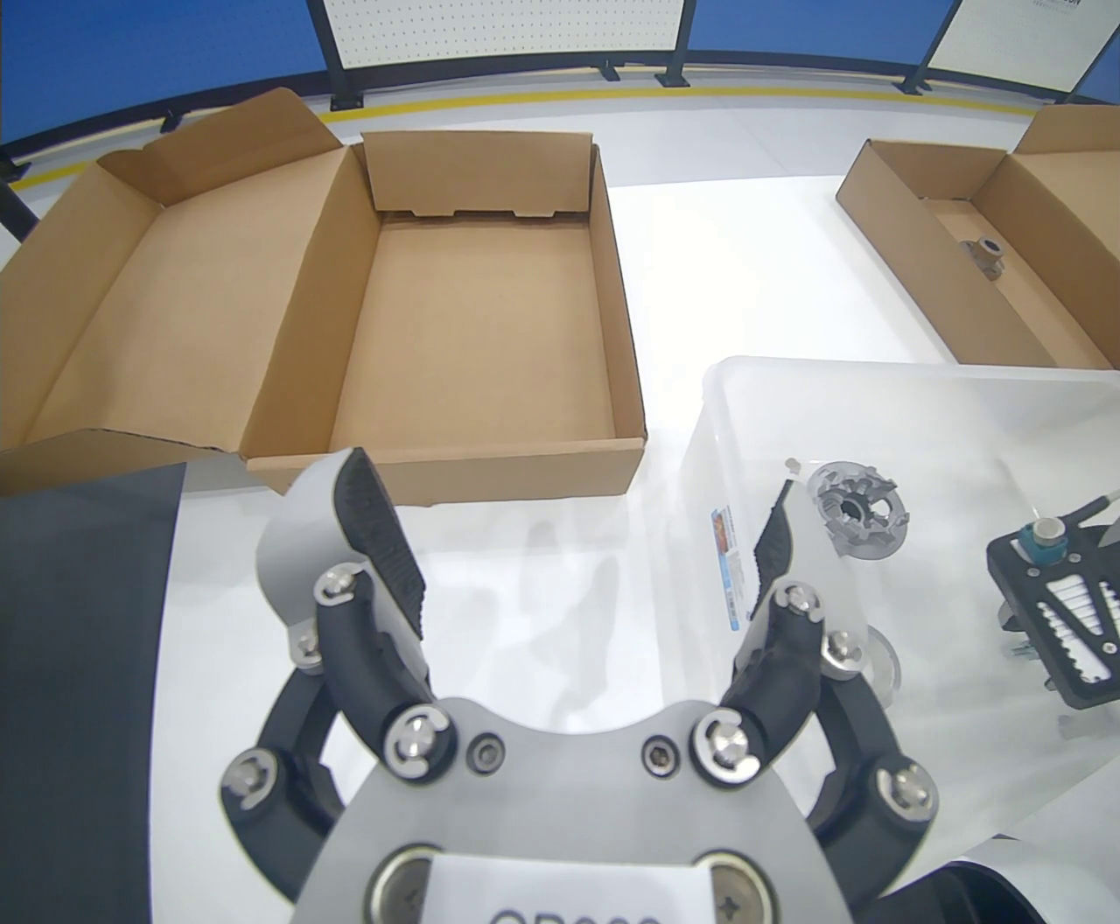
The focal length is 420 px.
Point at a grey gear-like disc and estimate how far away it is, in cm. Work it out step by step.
Position in the image: (857, 514)
Opposite edges: (840, 462), (884, 557)
Apparent span = sqrt((884 - 840)^2 + (557 - 462)^2) = 105 px
Actual span ≈ 5.8 cm
Distance from the camera = focal length * actual span / apparent span = 420 * 5.8 / 105 = 23.2 cm
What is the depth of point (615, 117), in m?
1.403
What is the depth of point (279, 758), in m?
0.068
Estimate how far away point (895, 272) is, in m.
0.391
